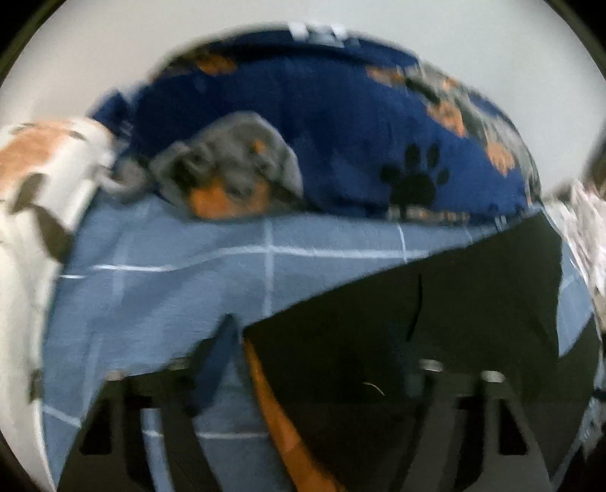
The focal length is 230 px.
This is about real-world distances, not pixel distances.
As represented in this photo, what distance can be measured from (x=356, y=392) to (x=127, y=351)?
14.0cm

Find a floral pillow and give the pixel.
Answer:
(34, 177)

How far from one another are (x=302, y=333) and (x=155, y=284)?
10.6 cm

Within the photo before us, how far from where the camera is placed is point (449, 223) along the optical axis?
0.23m

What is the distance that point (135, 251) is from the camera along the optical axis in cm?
14.9

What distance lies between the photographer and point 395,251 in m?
0.20

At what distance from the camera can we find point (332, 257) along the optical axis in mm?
178

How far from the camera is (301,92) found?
15.3cm

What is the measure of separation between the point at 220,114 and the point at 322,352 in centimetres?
19.0

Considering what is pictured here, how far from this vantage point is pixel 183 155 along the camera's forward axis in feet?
0.51

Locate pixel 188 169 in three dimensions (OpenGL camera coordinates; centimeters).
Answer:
(-8.8, 6.7, -15.5)

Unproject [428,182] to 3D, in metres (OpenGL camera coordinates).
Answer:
(0.116, 0.069, -0.187)

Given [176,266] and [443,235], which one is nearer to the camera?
[176,266]

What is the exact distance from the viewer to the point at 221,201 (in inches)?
6.52

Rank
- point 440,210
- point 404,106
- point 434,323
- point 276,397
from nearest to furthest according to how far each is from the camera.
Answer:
point 276,397
point 434,323
point 404,106
point 440,210

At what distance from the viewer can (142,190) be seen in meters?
0.17

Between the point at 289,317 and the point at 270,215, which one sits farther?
the point at 270,215

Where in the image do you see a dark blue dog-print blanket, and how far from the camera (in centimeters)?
(340, 133), 15.5 centimeters

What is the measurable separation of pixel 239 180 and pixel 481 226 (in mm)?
314
